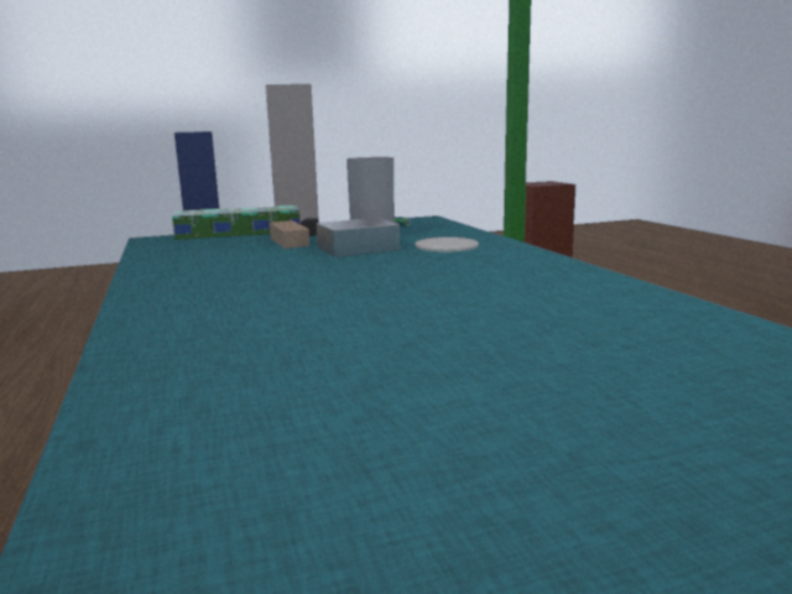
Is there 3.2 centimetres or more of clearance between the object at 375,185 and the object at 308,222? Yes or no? yes
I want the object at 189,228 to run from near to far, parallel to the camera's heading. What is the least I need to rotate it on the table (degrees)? 77
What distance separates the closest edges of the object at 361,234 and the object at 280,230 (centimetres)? 2.6
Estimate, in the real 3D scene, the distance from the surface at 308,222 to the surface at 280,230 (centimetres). 9.5
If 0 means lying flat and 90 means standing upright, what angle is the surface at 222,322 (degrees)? 0
